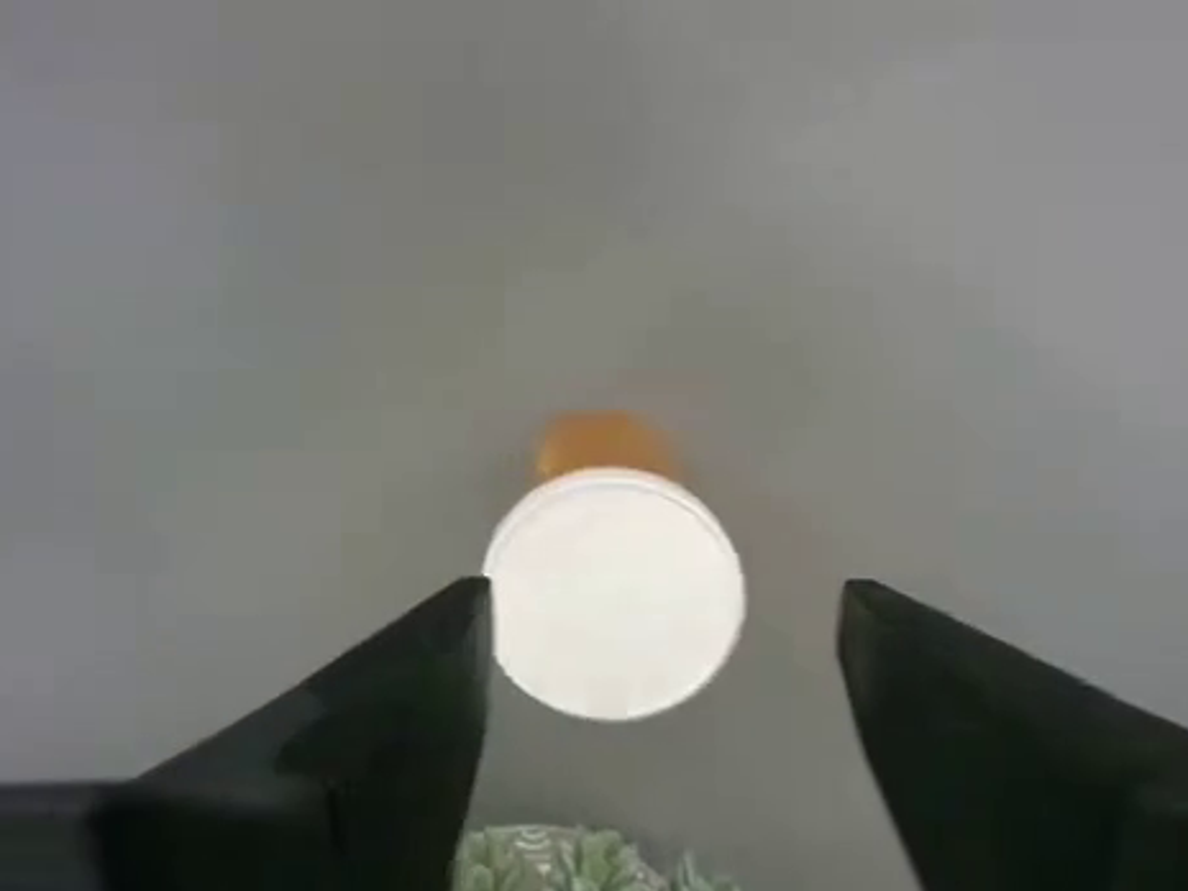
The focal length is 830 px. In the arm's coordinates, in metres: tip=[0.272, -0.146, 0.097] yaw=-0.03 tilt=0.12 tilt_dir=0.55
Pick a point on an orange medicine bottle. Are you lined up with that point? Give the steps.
Orange medicine bottle: at (613, 595)
Spot straight below the gripper: (639, 537)
Gap right in the image ≈ -0.004 m
Gap up in the image ≈ -0.010 m
Image right, in the arm's axes = (cos(yaw), sin(yaw)) = (cos(-0.03), sin(-0.03)) = (1.000, -0.030)
Image up, in the arm's axes = (-sin(yaw), cos(yaw)) = (0.030, 1.000)
Move = gap right × image right + gap up × image up = -0.004 × (1.000, -0.030) + (-0.010) × (0.030, 1.000) = (-0.004, -0.010) m
Target = tip + move = (0.272, -0.146) + (-0.004, -0.010) = (0.268, -0.156) m
Length of the move = √((-0.004)² + (-0.010)²) = 0.011 m
Lined up (within 0.02 m)? 0.011 < 0.02, so yes
